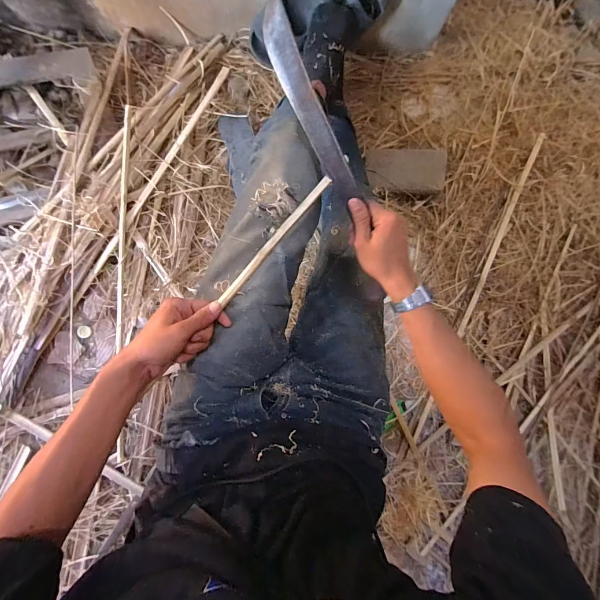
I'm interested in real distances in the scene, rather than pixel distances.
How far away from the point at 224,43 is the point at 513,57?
33.11 inches

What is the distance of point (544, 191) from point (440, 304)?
42.9 centimetres

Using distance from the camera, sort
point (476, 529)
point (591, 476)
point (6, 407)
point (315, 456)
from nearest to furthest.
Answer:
point (476, 529), point (315, 456), point (6, 407), point (591, 476)

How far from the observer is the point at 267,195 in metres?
0.442

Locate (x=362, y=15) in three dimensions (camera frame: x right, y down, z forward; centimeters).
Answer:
(14.8, -67.9, 77.7)

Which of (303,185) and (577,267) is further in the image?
(577,267)

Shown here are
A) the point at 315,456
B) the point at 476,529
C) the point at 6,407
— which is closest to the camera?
the point at 476,529

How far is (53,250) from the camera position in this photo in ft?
2.614

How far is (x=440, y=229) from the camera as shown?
896 mm

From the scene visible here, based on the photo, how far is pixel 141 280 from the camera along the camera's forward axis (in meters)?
0.849

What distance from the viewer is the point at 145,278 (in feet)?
2.796

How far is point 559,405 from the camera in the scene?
0.882 meters

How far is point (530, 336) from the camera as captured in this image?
0.888 m

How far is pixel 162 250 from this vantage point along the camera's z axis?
85.1cm

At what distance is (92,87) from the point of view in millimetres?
866

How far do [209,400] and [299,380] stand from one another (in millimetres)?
139

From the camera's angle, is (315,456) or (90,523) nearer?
(315,456)

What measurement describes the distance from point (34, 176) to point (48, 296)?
0.334m

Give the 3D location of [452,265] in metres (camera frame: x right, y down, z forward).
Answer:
(0.420, -0.094, 0.892)

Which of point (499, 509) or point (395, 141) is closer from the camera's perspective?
point (499, 509)

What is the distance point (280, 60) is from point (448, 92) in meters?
0.820

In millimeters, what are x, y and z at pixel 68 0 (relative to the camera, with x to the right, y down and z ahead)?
(-594, -769, 834)

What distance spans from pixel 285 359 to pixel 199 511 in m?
0.233
